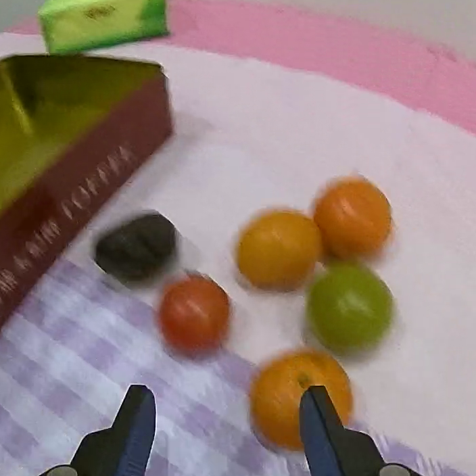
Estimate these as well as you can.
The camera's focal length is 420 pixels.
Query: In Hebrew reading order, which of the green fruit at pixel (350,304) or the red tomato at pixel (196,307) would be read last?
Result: the red tomato
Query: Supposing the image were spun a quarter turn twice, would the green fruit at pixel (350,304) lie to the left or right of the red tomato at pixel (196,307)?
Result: left
